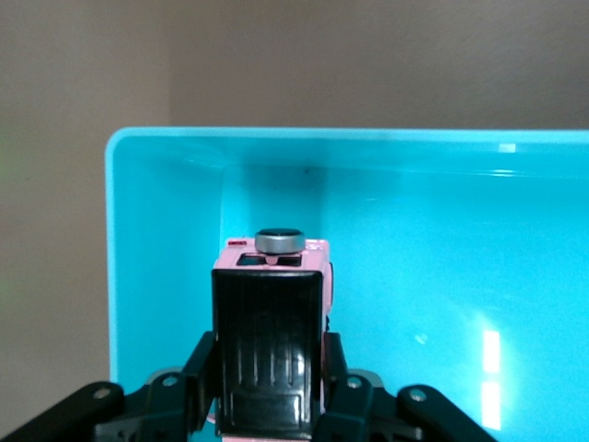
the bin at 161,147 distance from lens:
19 cm.
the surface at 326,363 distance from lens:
13 cm.
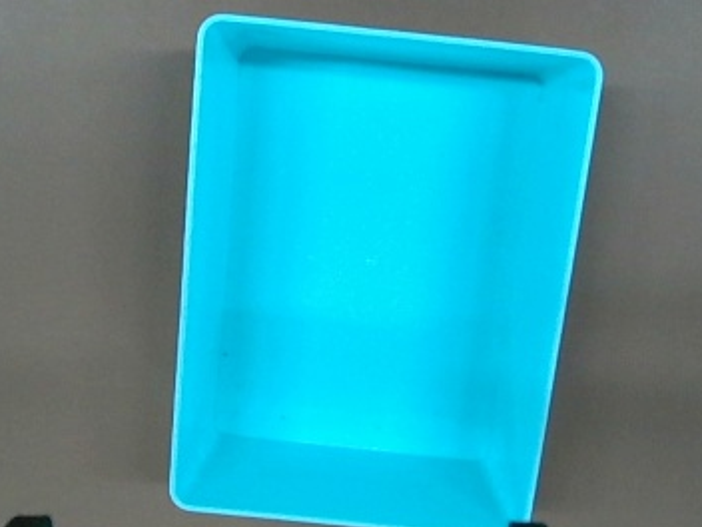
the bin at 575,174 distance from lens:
46 cm.
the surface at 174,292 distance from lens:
58 cm.
